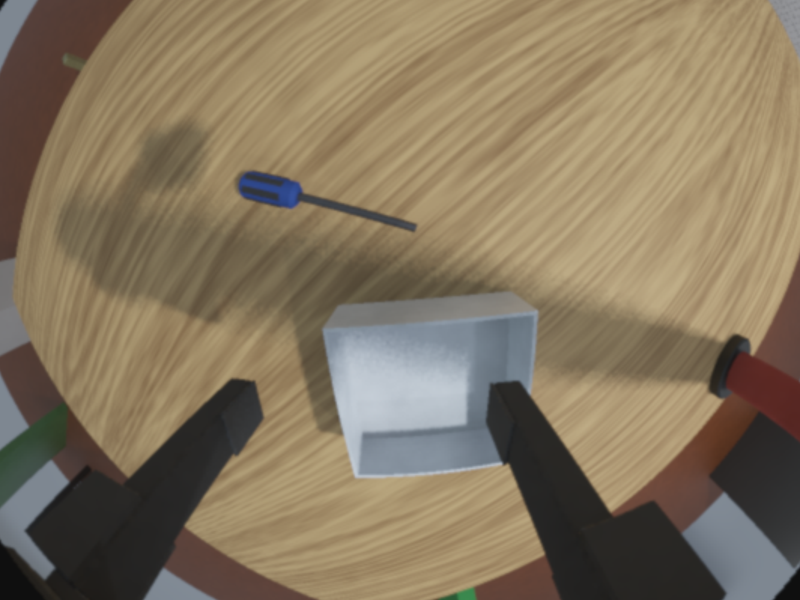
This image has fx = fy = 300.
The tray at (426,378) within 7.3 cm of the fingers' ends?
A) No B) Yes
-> A
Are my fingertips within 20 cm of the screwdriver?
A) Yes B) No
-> A
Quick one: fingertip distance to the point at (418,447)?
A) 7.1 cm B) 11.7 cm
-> B
